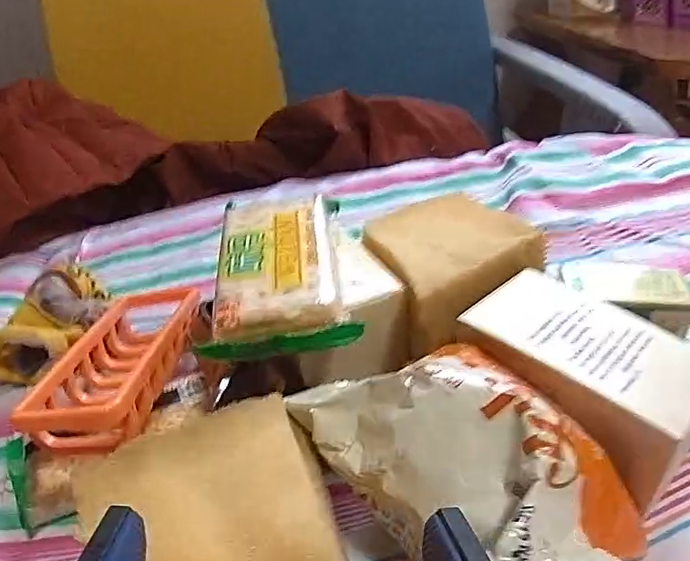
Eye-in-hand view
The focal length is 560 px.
camera depth of the tan rectangular sponge block @ (x=226, y=555) ... 121 mm
Distance (the crumpled orange-printed snack bag @ (x=477, y=460), the spot at (x=406, y=337)) ... 102 mm
the spot at (x=580, y=350) depth (from camera) ... 185 mm
